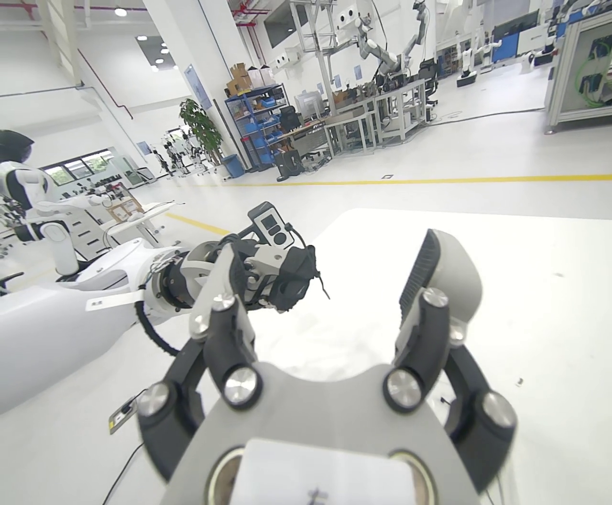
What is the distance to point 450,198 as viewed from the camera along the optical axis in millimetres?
1866

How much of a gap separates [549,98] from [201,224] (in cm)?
470.7

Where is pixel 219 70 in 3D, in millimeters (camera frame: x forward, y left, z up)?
(4497, 2221, 3499)

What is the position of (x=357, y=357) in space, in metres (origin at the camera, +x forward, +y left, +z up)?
(0.329, -0.052, -0.188)

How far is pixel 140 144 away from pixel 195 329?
775.6 centimetres

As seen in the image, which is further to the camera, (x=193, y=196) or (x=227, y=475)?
(x=193, y=196)

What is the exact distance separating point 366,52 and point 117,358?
173.22 inches

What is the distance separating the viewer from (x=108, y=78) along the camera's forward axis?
5030 mm

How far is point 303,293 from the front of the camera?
0.166m

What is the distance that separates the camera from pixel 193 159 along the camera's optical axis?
5.880m

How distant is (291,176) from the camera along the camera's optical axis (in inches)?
160.26

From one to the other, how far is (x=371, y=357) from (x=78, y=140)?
7.631m

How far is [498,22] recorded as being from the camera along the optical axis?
171.47 inches

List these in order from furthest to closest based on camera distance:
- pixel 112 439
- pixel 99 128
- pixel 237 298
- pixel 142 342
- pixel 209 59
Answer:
pixel 99 128 > pixel 209 59 > pixel 142 342 > pixel 112 439 > pixel 237 298

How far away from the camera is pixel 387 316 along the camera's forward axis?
0.373 m

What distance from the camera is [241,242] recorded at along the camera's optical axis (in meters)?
0.180

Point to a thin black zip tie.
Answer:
[324,286]

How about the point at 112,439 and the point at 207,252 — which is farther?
the point at 112,439
